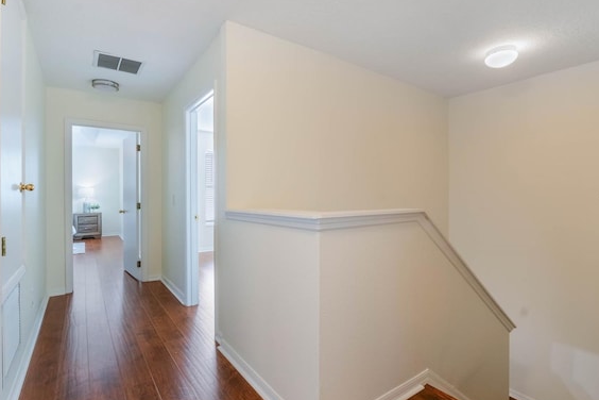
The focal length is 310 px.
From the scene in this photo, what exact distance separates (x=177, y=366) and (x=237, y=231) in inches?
39.1

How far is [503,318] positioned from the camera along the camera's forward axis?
2.62 metres

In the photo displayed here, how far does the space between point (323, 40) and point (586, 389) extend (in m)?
4.17

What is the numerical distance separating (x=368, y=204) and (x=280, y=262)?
178 cm

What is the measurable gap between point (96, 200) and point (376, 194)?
8114mm

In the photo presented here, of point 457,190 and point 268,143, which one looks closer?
point 268,143

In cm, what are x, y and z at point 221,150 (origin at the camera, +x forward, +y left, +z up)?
(232, 60, 38)

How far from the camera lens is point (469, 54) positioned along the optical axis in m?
2.84

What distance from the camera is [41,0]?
1937 mm

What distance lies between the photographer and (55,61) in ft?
9.20

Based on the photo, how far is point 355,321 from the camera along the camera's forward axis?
1.56 metres

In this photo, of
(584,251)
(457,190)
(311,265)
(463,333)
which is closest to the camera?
(311,265)

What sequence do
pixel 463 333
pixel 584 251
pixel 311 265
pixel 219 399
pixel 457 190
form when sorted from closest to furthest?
pixel 311 265, pixel 219 399, pixel 463 333, pixel 584 251, pixel 457 190

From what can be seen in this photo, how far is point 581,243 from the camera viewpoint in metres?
3.11

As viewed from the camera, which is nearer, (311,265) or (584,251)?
(311,265)

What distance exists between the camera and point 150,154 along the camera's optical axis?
4040mm

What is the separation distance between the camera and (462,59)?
2929 millimetres

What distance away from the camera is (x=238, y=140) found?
7.44 ft

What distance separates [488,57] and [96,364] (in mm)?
3929

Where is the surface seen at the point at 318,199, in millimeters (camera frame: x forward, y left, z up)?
(2775, -167, 5)

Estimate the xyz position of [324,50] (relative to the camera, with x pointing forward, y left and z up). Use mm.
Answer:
(2727, -222, 1338)

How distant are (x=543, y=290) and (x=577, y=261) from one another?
1.53 feet

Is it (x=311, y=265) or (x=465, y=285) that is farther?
(x=465, y=285)
